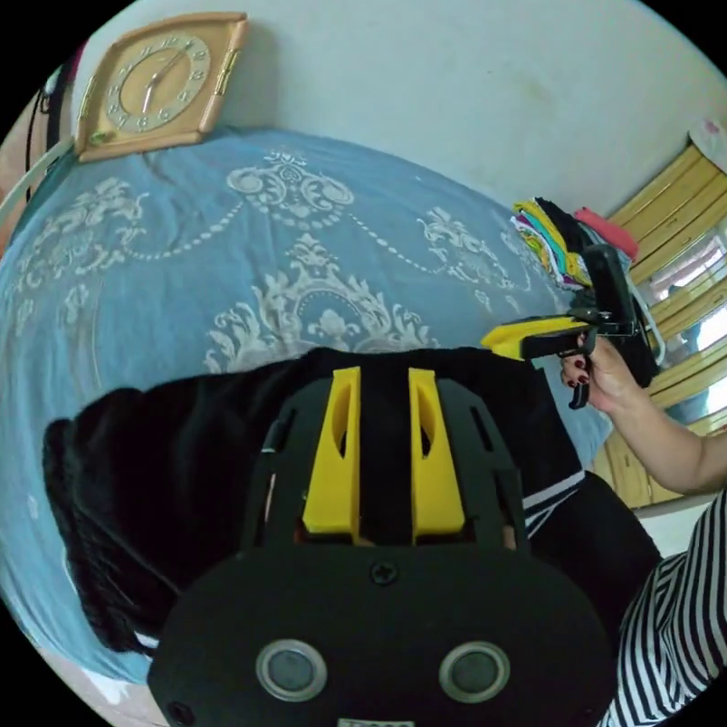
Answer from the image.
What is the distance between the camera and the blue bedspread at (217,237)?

12.1 inches.

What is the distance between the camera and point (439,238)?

20.1 inches.

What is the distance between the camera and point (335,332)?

12.1 inches.

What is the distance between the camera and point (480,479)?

2.6 inches.

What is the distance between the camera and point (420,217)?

20.5 inches.

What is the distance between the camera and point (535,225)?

29.1 inches.

